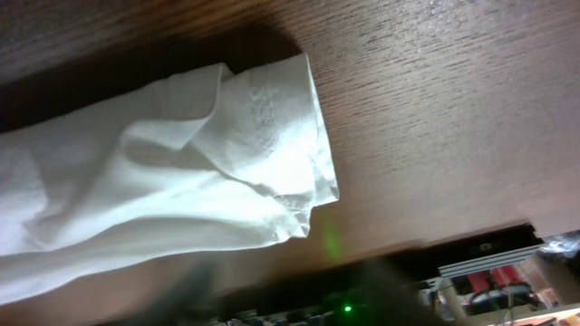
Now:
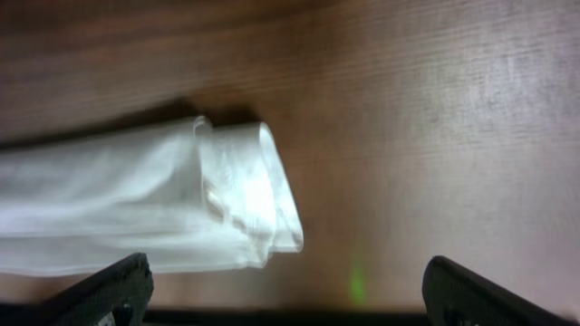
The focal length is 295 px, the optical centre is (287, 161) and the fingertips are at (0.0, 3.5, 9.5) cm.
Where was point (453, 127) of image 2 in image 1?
[394, 45]
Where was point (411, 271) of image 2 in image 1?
[379, 216]
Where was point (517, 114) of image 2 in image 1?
[459, 17]
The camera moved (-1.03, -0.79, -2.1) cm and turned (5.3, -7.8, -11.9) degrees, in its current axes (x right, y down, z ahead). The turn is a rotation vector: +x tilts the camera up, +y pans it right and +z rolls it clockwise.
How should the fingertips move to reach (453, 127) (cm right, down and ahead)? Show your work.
Same point in image 1: (394, 45)
Lens distortion: small
Without the rotation = (394, 45) rotated by (-5.3, 7.8, 11.9) degrees = (458, 98)
Parallax in y = 98 − 127 = -29 px
Pixels from centre = 98 − 161 = -63 px
Depth = (focal length × move down − pixels from centre × move ahead) / parallax = (295 × (-0.79) − (-63) × (-2.1)) / (-29) = (-233.05 − 132.3) / (-29) = -365.35 / (-29) = 12.6 cm
Right of the camera = (x − centre x) × depth / focal length = (453 − 287) × 12.6 / 295 = 7.1 cm
Down from the camera = (y − centre y) × depth / focal length = (127 − 161) × 12.6 / 295 = -1.5 cm
Offset = (right, down, depth) − fingertips = (7.1, -1.5, 12.6) − (0.0, 3.5, 9.5) = (7.1, -5.0, 3.1) cm
Between the fingers? no
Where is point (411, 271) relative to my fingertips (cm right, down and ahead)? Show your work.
Same point in image 1: (379, 216)
Lens distortion: small
Without the rotation = (379, 216) rotated by (-5.3, 7.8, 11.9) degrees = (410, 272)
Parallax in x = 410 − 411 = -1 px, too small to triangulate
Depth ≈ 23.0 cm
Right of the camera = (x − centre x) × depth / focal length = (411 − 287) × 23.0 / 295 = 9.7 cm
Down from the camera = (y − centre y) × depth / focal length = (271 − 161) × 23.0 / 295 = 8.6 cm
Offset = (right, down, depth) − fingertips = (9.7, 8.6, 23.0) − (0.0, 3.5, 9.5) = (9.7, 5.1, 13.5) cm
Between the fingers? no
